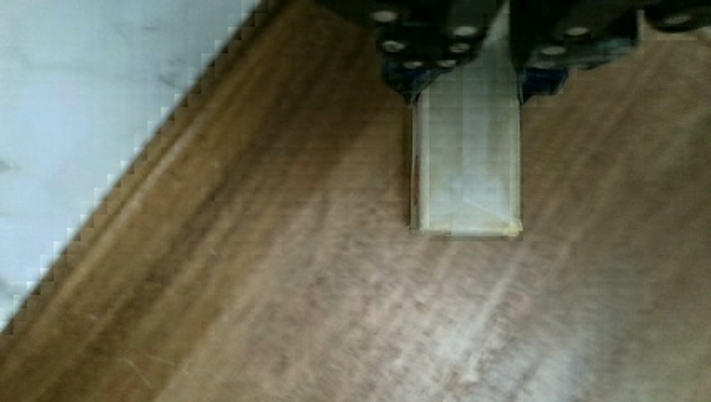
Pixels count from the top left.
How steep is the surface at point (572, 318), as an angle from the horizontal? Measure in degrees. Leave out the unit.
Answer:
0
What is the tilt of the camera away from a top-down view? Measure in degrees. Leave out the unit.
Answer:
8
